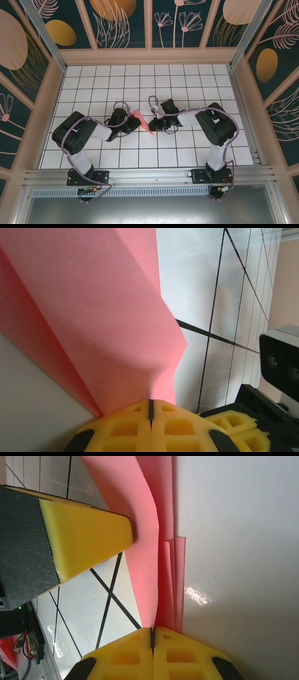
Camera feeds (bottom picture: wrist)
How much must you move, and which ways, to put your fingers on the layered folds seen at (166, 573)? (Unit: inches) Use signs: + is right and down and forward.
(+0.2, -1.3, +0.4)
